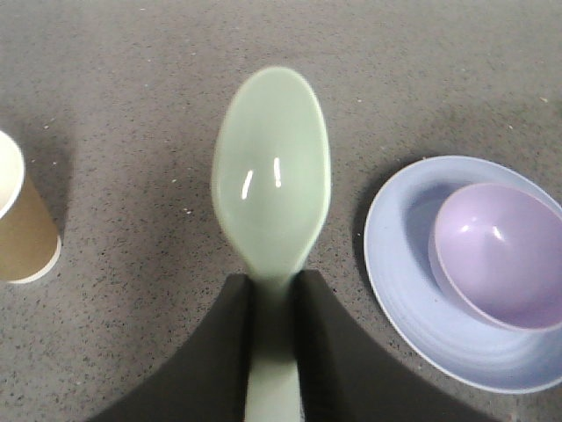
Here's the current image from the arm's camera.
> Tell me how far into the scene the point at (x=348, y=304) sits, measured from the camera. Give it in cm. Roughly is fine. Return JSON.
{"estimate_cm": 39}
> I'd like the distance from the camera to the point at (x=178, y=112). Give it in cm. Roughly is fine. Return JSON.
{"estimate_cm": 47}
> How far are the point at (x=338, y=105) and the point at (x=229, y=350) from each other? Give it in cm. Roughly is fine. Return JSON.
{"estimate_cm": 44}
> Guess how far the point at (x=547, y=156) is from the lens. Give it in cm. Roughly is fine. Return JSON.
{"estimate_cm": 49}
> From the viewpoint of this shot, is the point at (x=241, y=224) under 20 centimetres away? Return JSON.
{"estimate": true}
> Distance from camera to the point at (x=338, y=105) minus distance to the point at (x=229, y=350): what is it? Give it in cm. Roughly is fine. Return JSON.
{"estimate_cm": 42}
